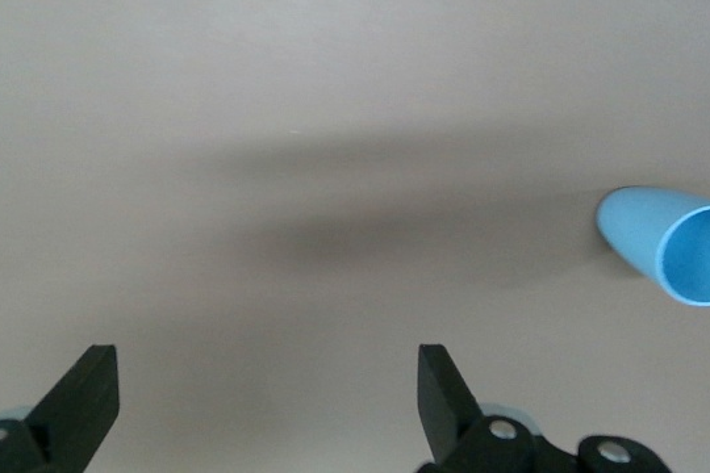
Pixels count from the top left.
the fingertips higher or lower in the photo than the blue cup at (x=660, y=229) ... lower
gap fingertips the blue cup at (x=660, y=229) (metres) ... 0.367
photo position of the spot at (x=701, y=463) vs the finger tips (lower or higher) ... lower
